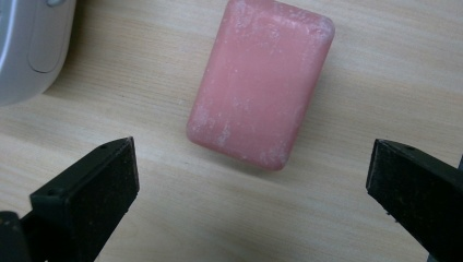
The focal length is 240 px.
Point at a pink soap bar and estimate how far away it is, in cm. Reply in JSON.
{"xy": [274, 40], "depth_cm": 10.8}
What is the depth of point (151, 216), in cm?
15.3
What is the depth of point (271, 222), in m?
0.144
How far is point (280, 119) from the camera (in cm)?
11.0
